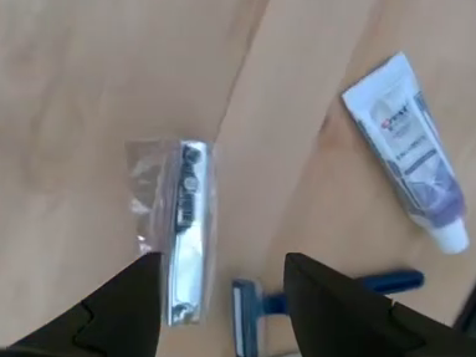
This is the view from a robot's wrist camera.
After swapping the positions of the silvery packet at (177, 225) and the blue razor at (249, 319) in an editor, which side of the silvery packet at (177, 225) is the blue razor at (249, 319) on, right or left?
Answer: Left.
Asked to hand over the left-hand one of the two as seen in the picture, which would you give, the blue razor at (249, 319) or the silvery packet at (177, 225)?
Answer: The silvery packet.
